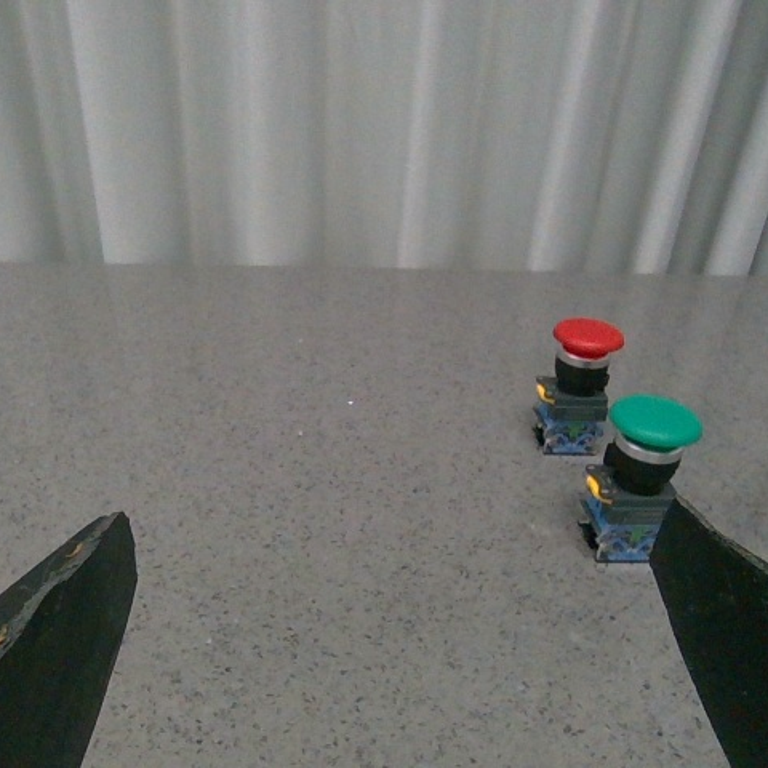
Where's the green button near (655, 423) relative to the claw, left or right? right
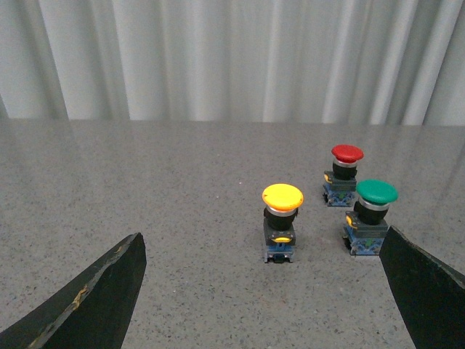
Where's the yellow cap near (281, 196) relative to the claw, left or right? right
